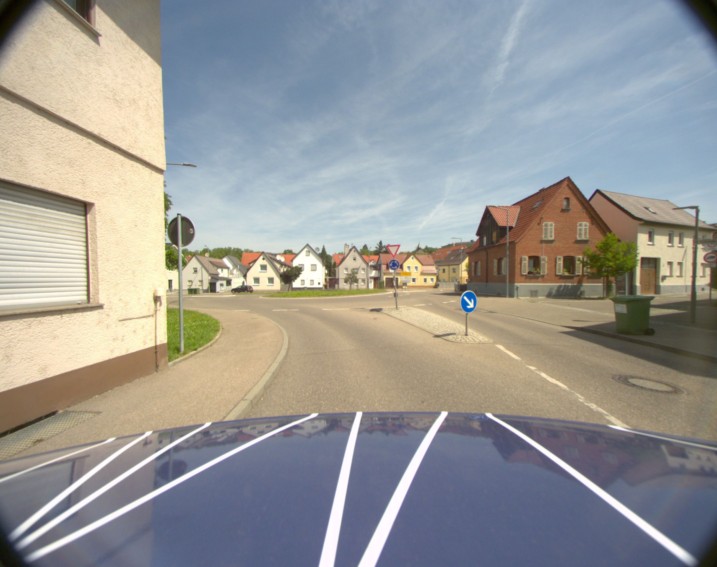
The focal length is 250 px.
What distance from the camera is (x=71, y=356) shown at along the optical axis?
2.93 m

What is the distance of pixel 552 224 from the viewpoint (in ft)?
67.2

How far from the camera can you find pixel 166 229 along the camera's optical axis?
189 inches

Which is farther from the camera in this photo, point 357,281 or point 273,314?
point 357,281

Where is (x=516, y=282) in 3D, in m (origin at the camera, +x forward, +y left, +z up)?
(20.70, -12.89, 0.32)

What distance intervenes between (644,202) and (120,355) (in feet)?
129

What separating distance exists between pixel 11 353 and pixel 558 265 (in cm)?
2676

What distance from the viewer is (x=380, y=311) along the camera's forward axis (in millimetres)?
14541

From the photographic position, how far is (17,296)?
2.56 meters

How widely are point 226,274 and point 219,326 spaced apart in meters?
49.5

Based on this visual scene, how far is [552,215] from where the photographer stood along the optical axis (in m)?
20.5

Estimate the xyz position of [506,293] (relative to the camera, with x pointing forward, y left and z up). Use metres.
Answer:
(22.06, -12.80, -0.60)

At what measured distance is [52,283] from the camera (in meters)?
2.84

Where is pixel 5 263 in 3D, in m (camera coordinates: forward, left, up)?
(2.47, 3.48, 0.23)

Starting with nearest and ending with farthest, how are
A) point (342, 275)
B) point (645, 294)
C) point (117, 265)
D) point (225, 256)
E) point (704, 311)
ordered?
point (117, 265) < point (704, 311) < point (645, 294) < point (342, 275) < point (225, 256)

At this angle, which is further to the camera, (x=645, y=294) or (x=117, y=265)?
(x=645, y=294)

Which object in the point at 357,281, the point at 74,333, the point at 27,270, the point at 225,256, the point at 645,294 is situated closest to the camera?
the point at 27,270

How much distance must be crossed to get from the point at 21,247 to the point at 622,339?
1177 cm

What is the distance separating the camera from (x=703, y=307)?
1471 cm

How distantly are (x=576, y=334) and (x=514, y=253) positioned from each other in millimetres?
14597

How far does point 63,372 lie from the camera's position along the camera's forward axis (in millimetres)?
2841

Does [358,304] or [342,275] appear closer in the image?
[358,304]

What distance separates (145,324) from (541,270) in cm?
2472
